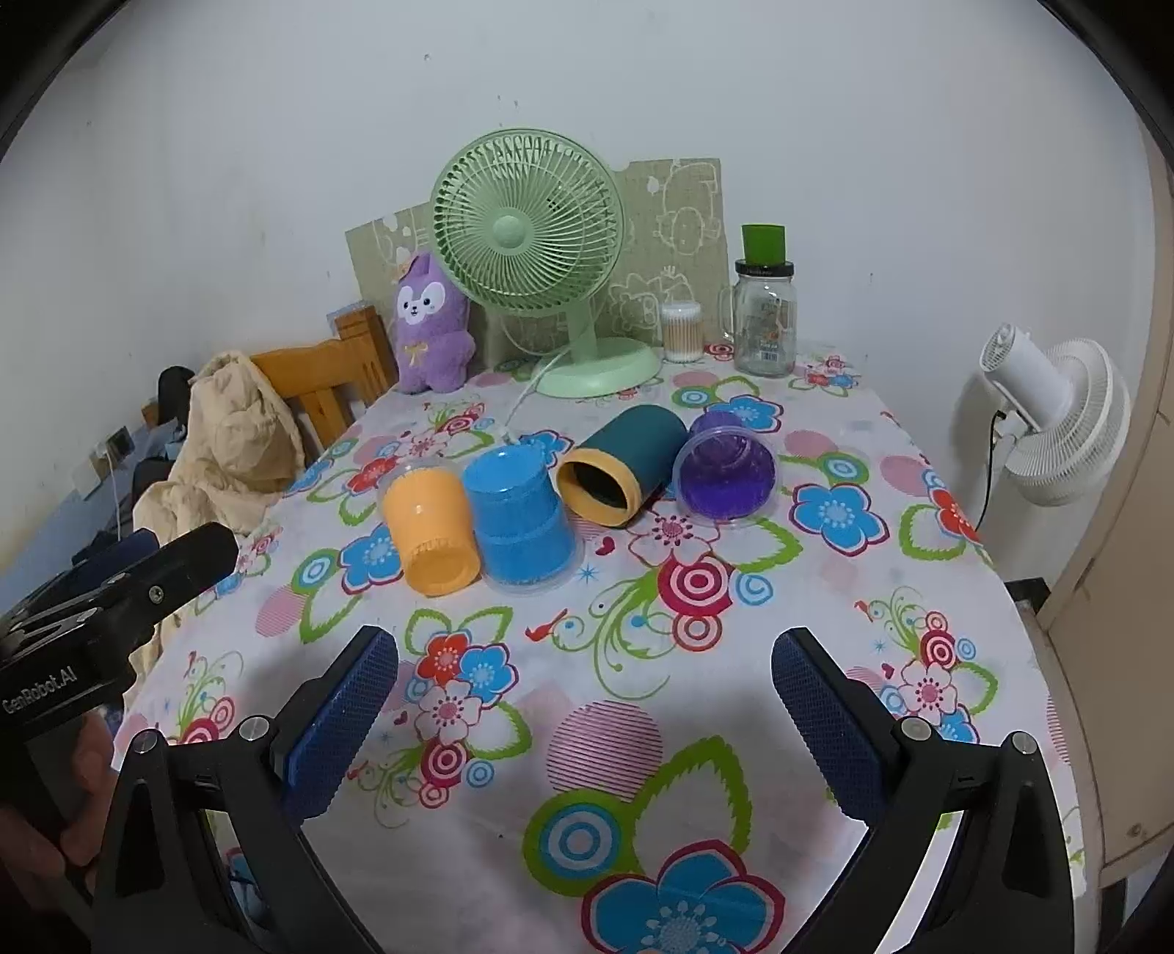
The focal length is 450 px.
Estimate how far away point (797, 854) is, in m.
0.139
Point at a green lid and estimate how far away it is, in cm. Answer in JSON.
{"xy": [764, 246], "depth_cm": 42.9}
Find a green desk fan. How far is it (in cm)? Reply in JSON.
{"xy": [534, 249], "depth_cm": 40.1}
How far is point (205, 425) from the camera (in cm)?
60.3
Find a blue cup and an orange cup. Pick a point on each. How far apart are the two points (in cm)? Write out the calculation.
Blue cup: pixel (519, 520), depth ≈ 27.8 cm
Orange cup: pixel (432, 532), depth ≈ 28.6 cm
Gap across the image ≈ 6.0 cm
Depth gap = 28.6 - 27.8 = 0.8 cm
Total distance = sqrt(gap across the image^2 + depth gap^2) = sqrt(6.0^2 + 0.8^2) = 6.1 cm
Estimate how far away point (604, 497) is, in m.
0.355
